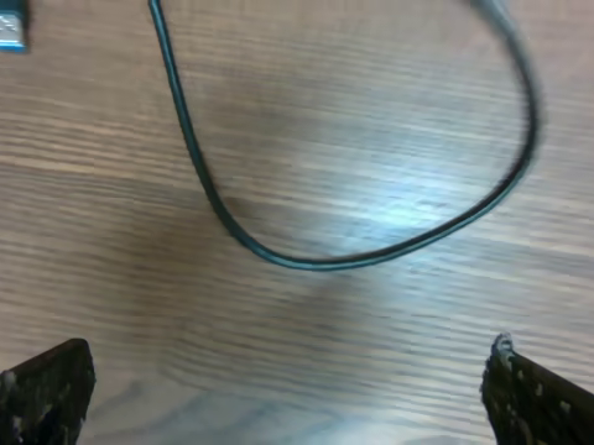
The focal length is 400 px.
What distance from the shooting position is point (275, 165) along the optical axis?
182 millimetres

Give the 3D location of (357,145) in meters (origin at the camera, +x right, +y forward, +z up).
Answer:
(0.027, 0.182, 0.035)

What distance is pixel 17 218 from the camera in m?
0.184

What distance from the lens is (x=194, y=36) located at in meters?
0.182

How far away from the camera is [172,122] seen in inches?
7.18

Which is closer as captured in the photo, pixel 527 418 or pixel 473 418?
pixel 527 418

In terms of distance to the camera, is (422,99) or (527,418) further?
(422,99)

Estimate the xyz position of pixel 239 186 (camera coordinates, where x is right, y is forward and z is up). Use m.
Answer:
(-0.026, 0.183, 0.017)

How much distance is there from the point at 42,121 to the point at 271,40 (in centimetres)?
11.2

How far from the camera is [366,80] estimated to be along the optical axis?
18.1 centimetres

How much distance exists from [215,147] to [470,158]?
0.378 ft

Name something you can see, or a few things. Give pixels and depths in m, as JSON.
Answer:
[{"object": "silvery plug", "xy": [6, 25], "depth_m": 0.176}]

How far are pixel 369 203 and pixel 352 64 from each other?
63 millimetres

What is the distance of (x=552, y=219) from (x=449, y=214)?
0.154ft

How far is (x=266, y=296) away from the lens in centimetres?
18.4

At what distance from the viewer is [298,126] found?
0.182 meters

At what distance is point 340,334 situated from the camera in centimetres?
18.3

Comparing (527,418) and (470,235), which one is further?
(470,235)
